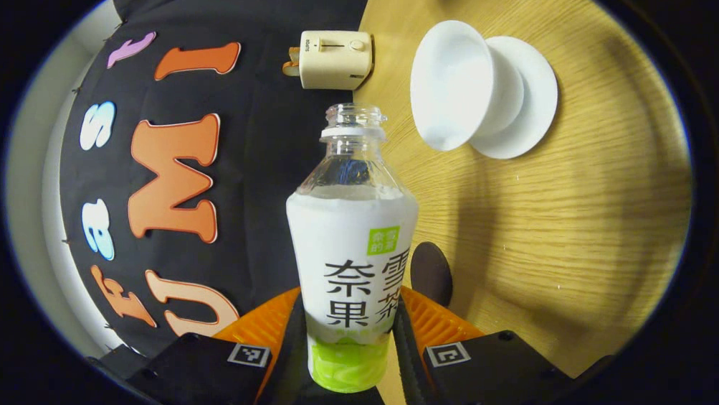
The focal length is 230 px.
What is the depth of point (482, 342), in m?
0.058
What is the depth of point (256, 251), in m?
0.513
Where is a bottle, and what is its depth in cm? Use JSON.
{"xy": [351, 205], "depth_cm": 7.9}
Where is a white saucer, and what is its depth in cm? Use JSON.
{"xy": [507, 143], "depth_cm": 9.5}
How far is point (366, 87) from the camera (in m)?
0.479
